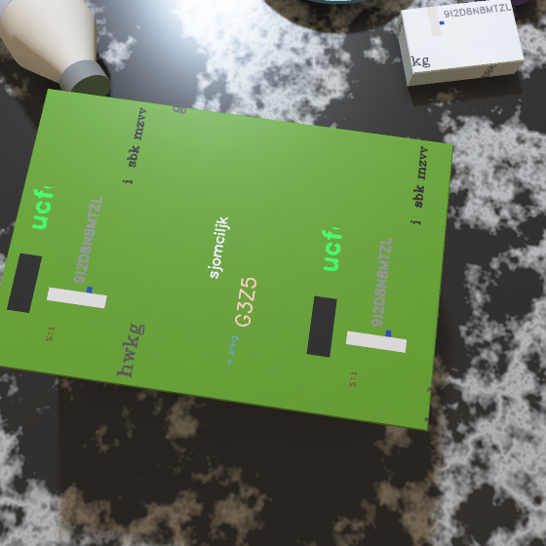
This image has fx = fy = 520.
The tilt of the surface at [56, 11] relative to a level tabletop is 36°.
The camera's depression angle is 80°.
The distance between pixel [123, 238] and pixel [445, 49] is 10 inches.
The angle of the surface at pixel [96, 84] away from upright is 0°.
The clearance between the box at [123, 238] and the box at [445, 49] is 3 inches.
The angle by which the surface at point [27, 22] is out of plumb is 56°.
